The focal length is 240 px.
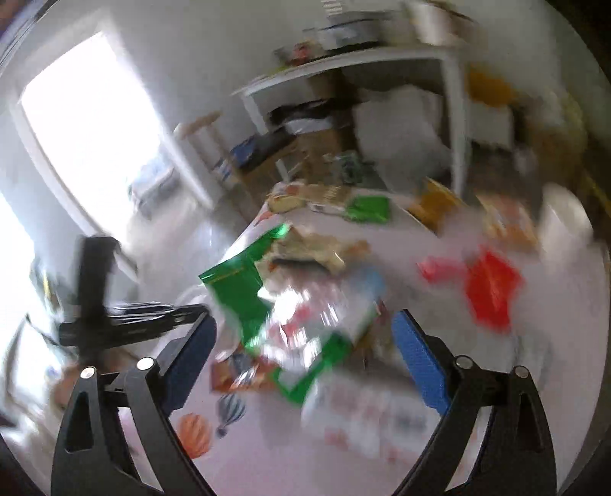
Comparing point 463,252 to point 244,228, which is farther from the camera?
point 244,228

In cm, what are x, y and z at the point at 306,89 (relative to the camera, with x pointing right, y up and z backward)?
(1.7, 128.6, -153.6)

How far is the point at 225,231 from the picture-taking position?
1429mm

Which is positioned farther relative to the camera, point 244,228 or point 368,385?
point 244,228

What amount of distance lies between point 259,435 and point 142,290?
5.147ft

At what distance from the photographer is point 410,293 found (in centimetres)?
25.1

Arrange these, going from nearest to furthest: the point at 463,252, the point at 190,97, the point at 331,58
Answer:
the point at 463,252 → the point at 331,58 → the point at 190,97

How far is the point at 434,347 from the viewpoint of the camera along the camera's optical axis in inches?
2.94

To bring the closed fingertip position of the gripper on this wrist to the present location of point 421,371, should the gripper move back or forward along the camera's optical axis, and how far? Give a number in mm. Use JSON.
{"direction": "back", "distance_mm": 55}

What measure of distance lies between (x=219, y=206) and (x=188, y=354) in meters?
1.781

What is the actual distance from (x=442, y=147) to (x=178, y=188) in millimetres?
2669

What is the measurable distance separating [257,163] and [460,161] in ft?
2.696

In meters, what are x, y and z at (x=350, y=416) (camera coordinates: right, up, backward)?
(0.035, -0.128, -0.145)

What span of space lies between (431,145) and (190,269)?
5.337ft

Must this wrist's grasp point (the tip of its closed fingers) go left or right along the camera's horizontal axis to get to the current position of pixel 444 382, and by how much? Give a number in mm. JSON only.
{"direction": "right", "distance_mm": 45}

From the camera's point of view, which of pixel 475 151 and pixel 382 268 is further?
pixel 475 151

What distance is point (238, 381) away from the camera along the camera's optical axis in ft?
0.782

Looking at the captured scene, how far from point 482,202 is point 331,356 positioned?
0.318 meters

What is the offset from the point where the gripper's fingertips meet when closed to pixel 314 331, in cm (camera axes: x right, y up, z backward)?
(0.8, -3.8, -8.0)

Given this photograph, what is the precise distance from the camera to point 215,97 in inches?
54.60

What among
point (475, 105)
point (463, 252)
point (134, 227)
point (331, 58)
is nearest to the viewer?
point (463, 252)

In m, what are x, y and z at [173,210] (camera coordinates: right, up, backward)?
(-1.310, 0.409, -2.063)

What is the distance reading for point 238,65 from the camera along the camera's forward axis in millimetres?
1402

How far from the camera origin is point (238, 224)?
1.418 m

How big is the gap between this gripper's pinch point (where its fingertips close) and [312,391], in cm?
8.7

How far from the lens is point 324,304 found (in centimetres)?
22.1

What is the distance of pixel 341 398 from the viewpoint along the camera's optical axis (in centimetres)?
15.5
